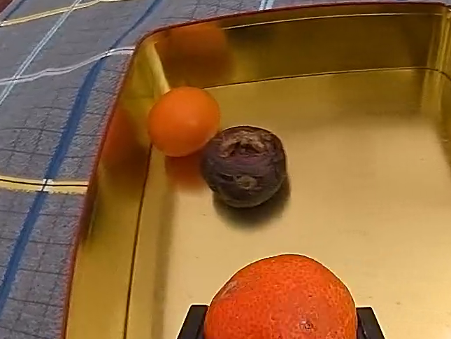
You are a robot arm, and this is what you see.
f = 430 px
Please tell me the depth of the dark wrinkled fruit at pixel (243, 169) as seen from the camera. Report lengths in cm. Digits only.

18.5

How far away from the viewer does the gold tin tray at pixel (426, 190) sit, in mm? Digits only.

196

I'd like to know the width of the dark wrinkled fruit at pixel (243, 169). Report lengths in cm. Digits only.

3.8

